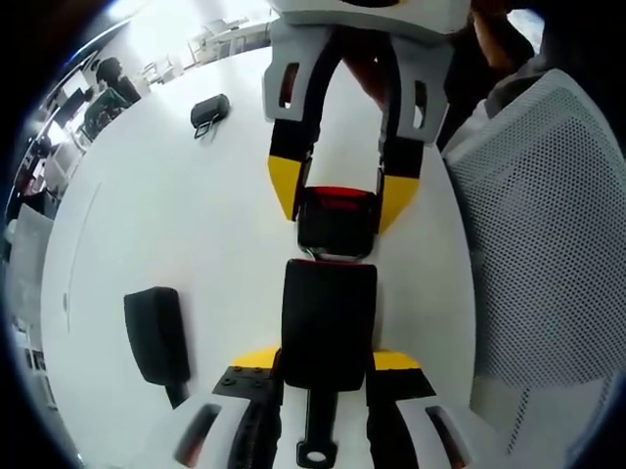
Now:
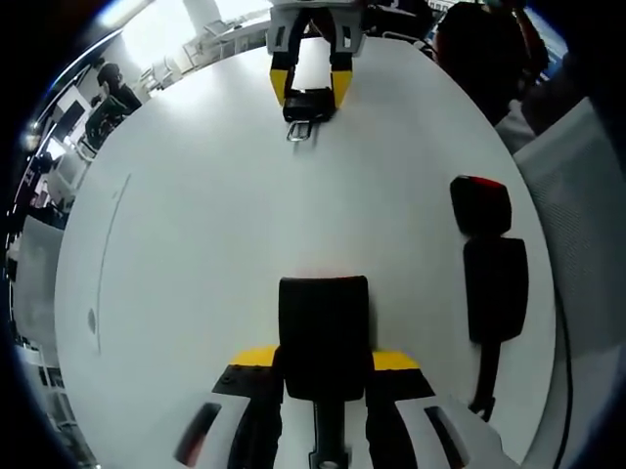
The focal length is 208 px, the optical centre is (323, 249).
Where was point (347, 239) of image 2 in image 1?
[197, 246]
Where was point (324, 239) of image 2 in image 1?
[182, 245]
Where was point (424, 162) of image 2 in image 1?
hidden
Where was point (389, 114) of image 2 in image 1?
hidden
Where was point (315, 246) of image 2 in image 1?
[176, 250]
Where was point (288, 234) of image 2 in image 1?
[164, 238]
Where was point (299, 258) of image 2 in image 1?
[166, 259]
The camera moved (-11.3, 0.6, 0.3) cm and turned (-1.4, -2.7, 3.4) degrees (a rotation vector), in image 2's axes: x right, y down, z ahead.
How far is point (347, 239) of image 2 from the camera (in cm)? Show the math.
In image 1: (197, 246)
Lens distortion: too large to triangulate
Depth by eye: about 14.8 cm
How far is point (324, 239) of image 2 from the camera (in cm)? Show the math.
In image 1: (182, 245)
Lens distortion: too large to triangulate
Depth by eye: about 14.9 cm
